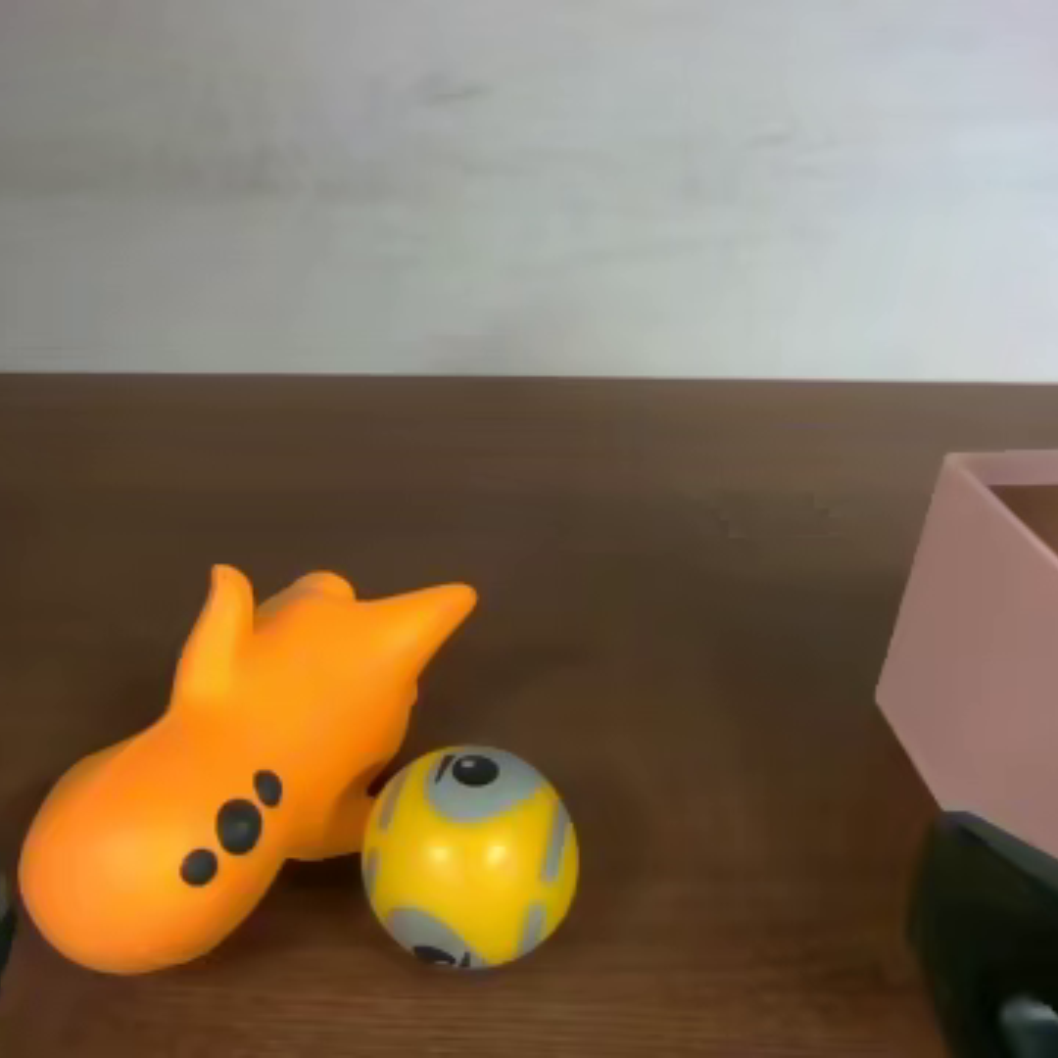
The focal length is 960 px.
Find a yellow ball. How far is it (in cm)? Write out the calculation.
Position in the image: (465, 856)
Edges: (470, 747), (470, 968)
Span in the image = 968 - 747 = 221 px
Physical span ≈ 5.5 cm
Depth = focal length * physical span / span in the image = 960 * 5.5 / 221 = 23.9 cm
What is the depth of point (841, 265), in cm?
57.4
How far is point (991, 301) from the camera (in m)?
0.580
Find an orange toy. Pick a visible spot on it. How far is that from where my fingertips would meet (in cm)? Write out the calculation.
Where the fingertips would meet: pixel (459, 869), depth ≈ 9.5 cm
Orange toy: pixel (245, 777), depth ≈ 25.6 cm
Ahead = object depth - fingertip depth = 25.6 - 9.5 = 16.1 cm
Right of the fingertips ≈ -5.9 cm
Down from the fingertips ≈ 3.2 cm
Total distance = sqrt(ahead^2 + right^2 + down^2) = sqrt(16.1^2 + (-5.9)^2 + 3.2^2) = 17.4 cm
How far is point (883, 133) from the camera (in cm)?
53.4
